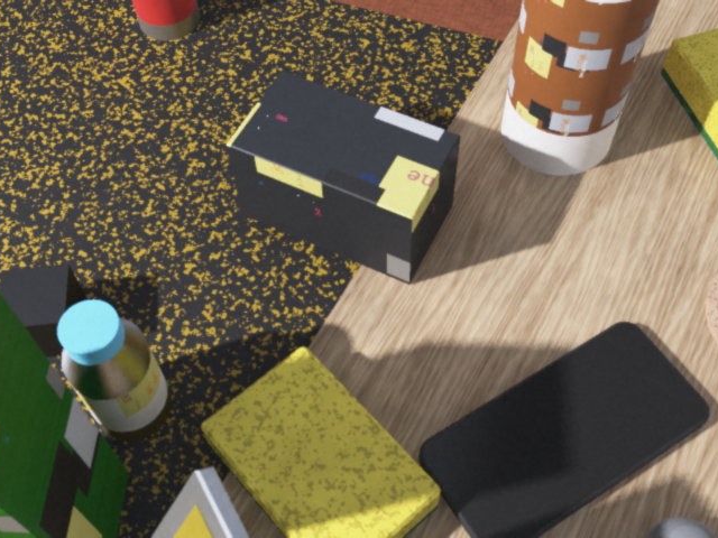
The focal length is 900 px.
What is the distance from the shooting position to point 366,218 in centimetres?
52.8

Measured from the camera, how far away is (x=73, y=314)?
0.451 metres

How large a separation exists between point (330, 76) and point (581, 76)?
8.07 inches

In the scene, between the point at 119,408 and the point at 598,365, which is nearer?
the point at 119,408

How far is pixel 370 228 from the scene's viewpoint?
53.4 centimetres

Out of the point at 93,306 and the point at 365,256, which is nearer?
the point at 93,306

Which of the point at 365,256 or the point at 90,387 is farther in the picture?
the point at 365,256

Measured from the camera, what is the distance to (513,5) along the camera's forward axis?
6.152ft

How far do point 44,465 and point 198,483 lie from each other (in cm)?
9.9

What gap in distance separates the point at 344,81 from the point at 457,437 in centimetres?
28.8

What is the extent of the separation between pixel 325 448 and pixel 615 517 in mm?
161

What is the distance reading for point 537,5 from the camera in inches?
20.09

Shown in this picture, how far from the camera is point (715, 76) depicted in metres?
0.609

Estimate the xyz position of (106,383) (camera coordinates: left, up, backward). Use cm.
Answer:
(12.9, -5.8, -45.9)

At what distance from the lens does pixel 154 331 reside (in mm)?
557

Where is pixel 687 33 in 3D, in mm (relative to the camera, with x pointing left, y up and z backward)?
(-245, 177, -678)

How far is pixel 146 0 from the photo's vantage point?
0.656 meters
